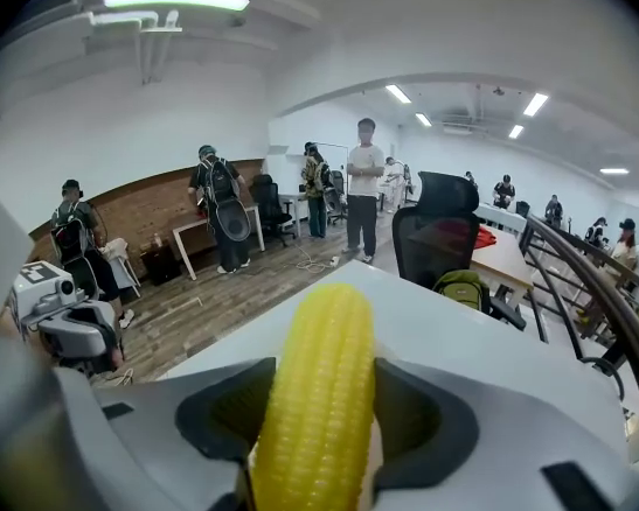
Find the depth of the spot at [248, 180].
108.8 inches
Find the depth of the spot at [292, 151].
117.1 inches
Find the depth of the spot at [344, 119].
136.1 inches
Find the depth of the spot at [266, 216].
107.7 inches
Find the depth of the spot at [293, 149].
117.1 inches
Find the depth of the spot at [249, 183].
110.2 inches
